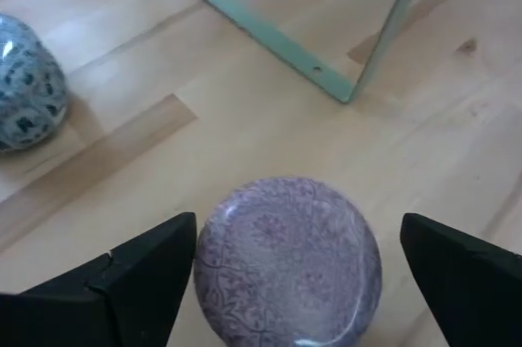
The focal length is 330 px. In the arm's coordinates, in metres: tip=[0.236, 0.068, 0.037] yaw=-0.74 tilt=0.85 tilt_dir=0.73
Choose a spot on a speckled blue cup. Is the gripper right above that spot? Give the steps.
Speckled blue cup: pixel (3, 82)
Going straight down, the gripper lands at: (301, 226)
Offset right in the picture ≈ -0.124 m
Offset up in the picture ≈ 0.062 m
Picture right, in the arm's axes = (cos(yaw), sin(yaw)) = (cos(-0.74), sin(-0.74)) = (0.738, -0.674)
Picture up, in the arm's axes = (-sin(yaw), cos(yaw)) = (0.674, 0.738)
Move = offset right × picture right + offset up × picture up = -0.124 × (0.738, -0.674) + 0.062 × (0.674, 0.738) = (-0.050, 0.129) m
Goal = tip + move = (0.236, 0.068) + (-0.050, 0.129) = (0.186, 0.197) m
Length of the move = √((-0.050)² + 0.129²) = 0.138 m
Lined up (within 0.02 m)? 0.138 ≥ 0.02, so no
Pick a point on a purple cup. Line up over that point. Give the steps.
Purple cup: pixel (287, 249)
Going straight down, the gripper lands at: (301, 226)
Offset right in the picture ≈ -0.008 m
Offset up in the picture ≈ -0.012 m
Picture right, in the arm's axes = (cos(yaw), sin(yaw)) = (cos(-0.74), sin(-0.74)) = (0.738, -0.674)
Picture up, in the arm's axes = (-sin(yaw), cos(yaw)) = (0.674, 0.738)
Move = offset right × picture right + offset up × picture up = -0.008 × (0.738, -0.674) + (-0.012) × (0.674, 0.738) = (-0.014, -0.003) m
Goal = tip + move = (0.236, 0.068) + (-0.014, -0.003) = (0.222, 0.065) m
Length of the move = √((-0.014)² + (-0.003)²) = 0.014 m
Lined up to begin with (within 0.02 m)? 0.014 < 0.02, so yes
